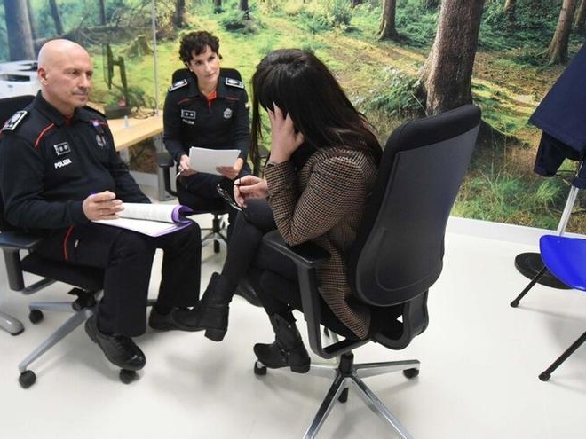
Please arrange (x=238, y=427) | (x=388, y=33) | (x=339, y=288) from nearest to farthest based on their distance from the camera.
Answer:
(x=339, y=288)
(x=238, y=427)
(x=388, y=33)

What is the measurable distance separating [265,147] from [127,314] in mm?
1391

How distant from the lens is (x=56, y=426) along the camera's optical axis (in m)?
1.59

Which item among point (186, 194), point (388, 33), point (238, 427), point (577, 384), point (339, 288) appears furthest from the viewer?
point (388, 33)

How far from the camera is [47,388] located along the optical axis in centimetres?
174

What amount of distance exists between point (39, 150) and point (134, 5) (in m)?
1.95

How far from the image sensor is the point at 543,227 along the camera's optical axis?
306 cm

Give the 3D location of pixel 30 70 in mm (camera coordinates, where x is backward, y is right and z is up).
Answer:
(-2677, -1543, 877)

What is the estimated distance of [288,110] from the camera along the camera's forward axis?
121 cm

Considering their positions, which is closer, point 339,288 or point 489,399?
point 339,288

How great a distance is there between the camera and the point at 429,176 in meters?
1.14

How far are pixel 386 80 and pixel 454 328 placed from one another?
1.61 meters

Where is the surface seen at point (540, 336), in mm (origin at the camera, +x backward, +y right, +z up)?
(-2237, 1136, -540)

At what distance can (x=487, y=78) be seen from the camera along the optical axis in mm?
2871

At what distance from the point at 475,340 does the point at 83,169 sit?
1.85 meters

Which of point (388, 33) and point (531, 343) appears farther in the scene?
point (388, 33)

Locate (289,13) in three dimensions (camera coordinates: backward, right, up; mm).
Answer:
(-3039, -23, 1330)

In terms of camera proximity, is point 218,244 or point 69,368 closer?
point 69,368

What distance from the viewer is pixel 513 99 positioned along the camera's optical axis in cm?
287

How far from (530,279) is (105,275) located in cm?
227

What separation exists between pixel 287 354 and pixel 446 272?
4.90 ft

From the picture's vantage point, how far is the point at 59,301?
2.22m

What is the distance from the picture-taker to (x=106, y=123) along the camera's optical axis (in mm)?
1983
